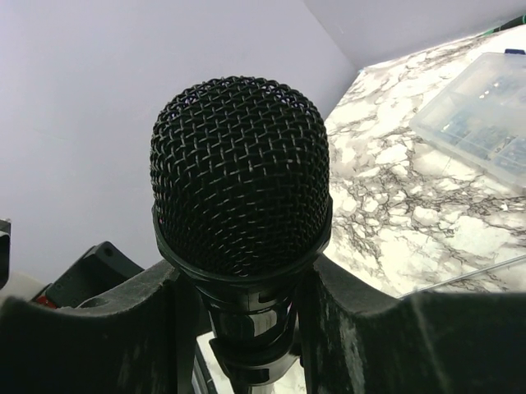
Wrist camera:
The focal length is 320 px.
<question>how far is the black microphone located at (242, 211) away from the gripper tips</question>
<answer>around 7.3 cm</answer>
